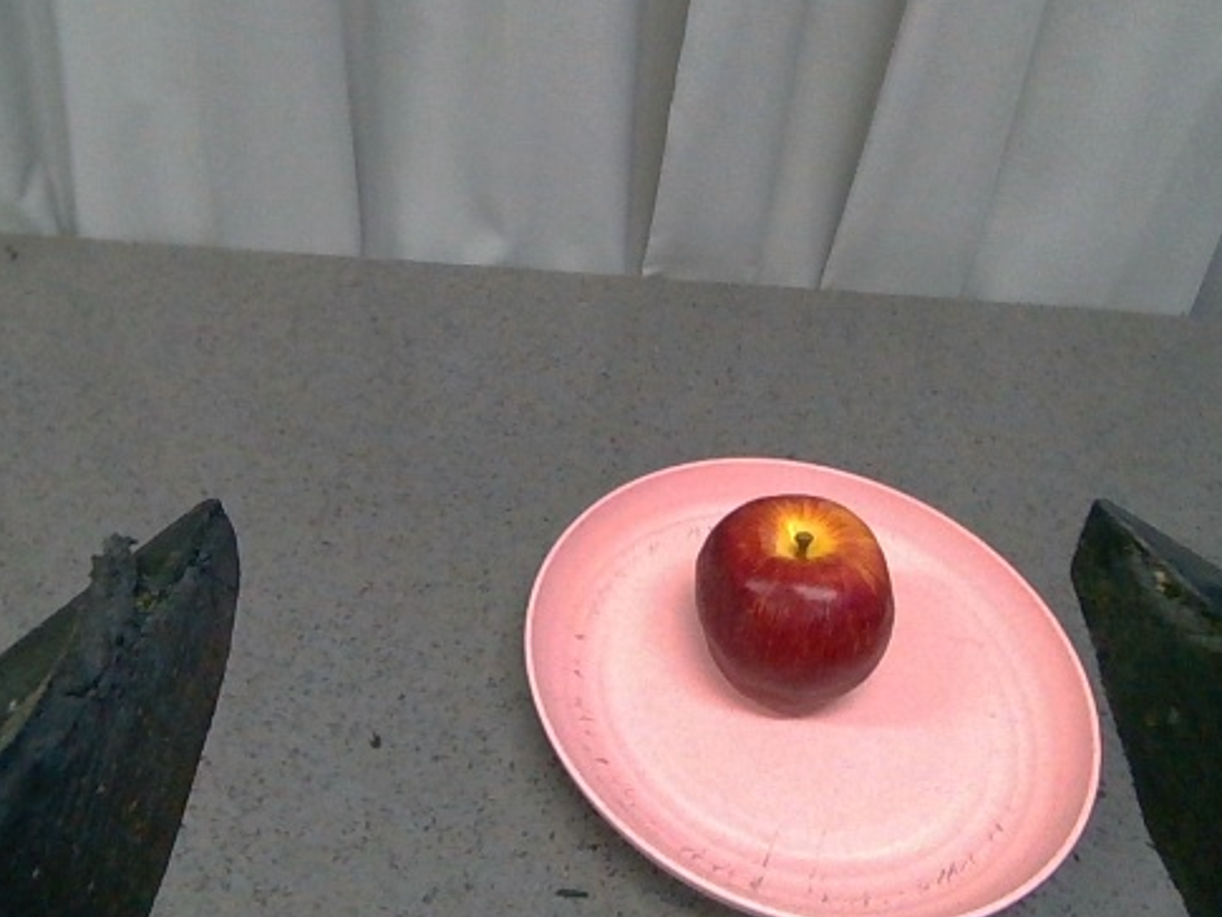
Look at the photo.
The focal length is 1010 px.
Could you estimate how far the apple seen at (792, 575) is from the camera? Roughly is fine. Answer in a sentence. The distance between the lens and the apple seen at (792, 575) is 38 cm.
For the apple seen at (792, 575), is its width over 10 cm? Write 1 for yes and 0 for no. 0
How much distance lies between the plate seen at (903, 812) and the apple seen at (792, 575), point to point? Roughly is fine. Answer in a sentence. The estimated distance from the apple seen at (792, 575) to the plate seen at (903, 812) is 10 cm.
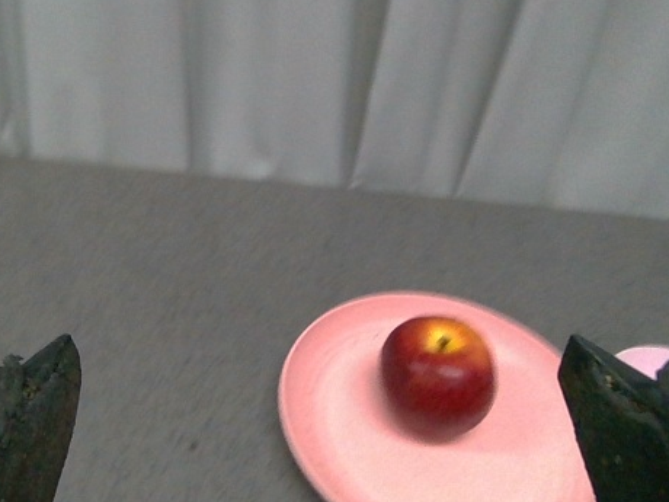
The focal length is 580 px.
Could you estimate how far the plate seen at (490, 501) is from the camera? Roughly is fine. Answer in a sentence. The distance between the lens and the plate seen at (490, 501) is 37 cm.
How much distance lies between the apple seen at (437, 360) and the plate seen at (490, 501), point to point? Roughly is fine. Answer in a sentence. The estimated distance from the plate seen at (490, 501) to the apple seen at (437, 360) is 10 cm.
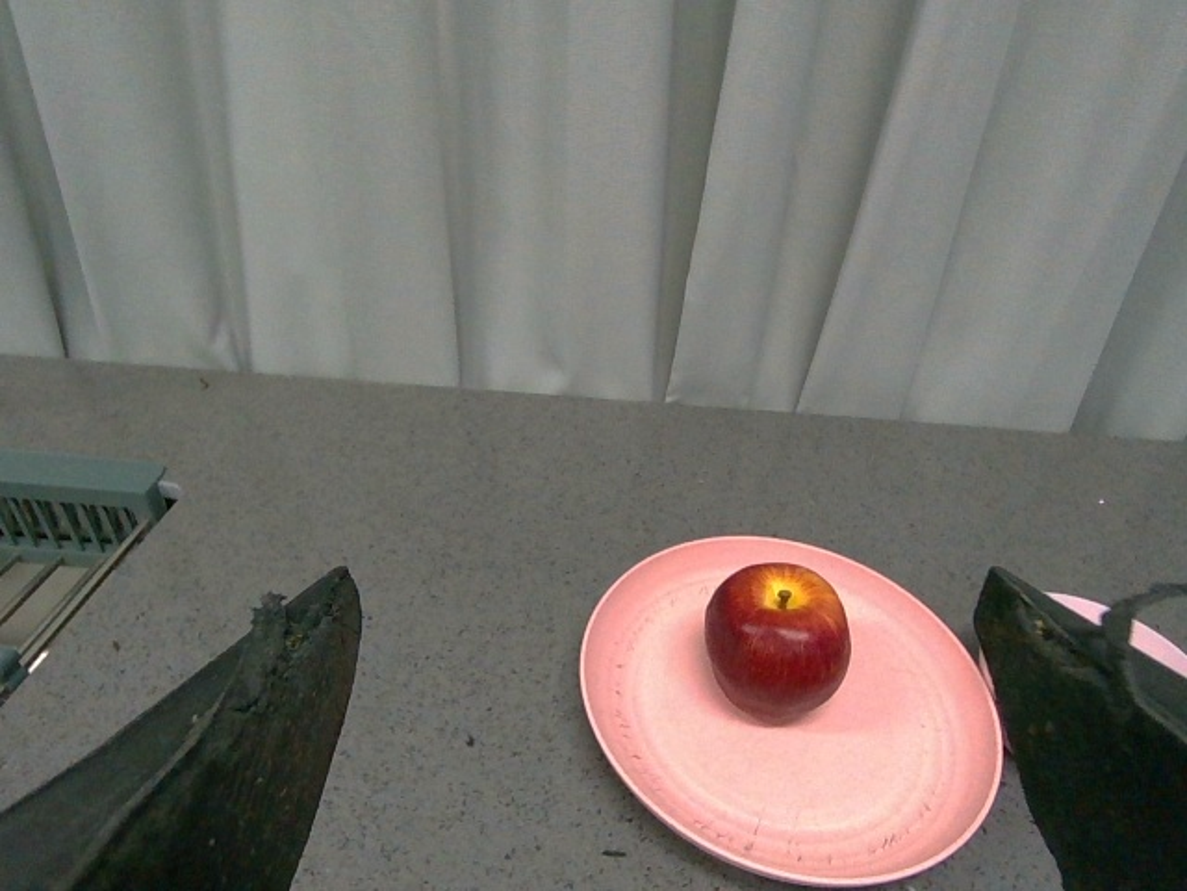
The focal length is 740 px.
Could you estimate how far the plate seen at (850, 797) is from the camera? Roughly is fine. Answer in a sentence. The distance between the lens and the plate seen at (850, 797) is 37 cm.
How much distance lies between the plate seen at (850, 797) and the apple seen at (776, 626), point to point? Roughly is fine. Answer in a sentence. The estimated distance from the apple seen at (776, 626) to the plate seen at (850, 797) is 9 cm.
